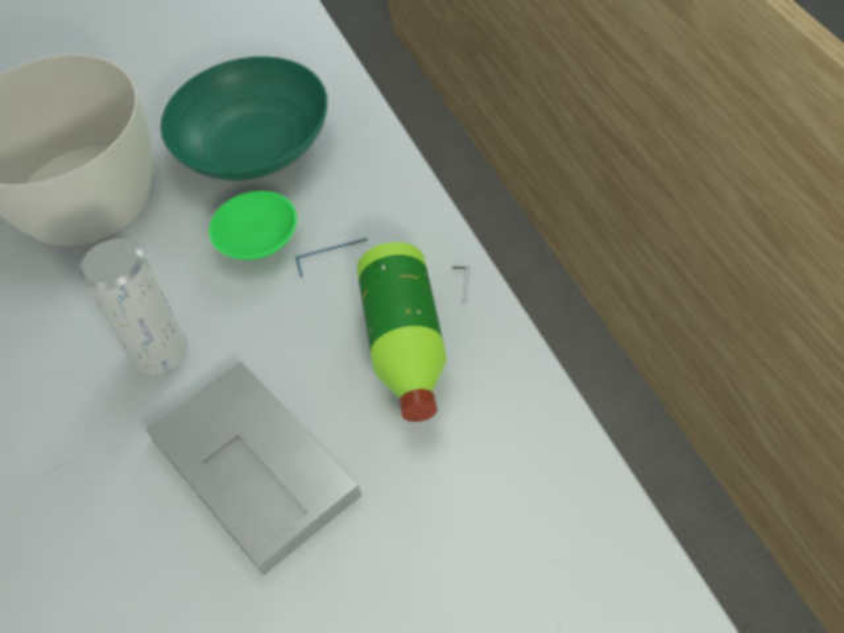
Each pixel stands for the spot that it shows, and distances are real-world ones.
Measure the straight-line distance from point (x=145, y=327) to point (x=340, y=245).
21.3 cm
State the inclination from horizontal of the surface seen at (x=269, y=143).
0 degrees
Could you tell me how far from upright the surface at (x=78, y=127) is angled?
18 degrees
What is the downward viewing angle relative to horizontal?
53 degrees
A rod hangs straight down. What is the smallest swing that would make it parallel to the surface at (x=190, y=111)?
39 degrees
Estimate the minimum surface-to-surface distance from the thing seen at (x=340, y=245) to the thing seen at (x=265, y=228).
1.5 cm
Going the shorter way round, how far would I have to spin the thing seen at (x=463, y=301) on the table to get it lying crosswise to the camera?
84 degrees
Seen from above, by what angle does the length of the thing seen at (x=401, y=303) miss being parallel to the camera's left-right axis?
80 degrees
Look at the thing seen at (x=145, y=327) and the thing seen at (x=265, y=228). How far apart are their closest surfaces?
8.3 cm
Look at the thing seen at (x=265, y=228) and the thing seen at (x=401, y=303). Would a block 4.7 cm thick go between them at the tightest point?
yes
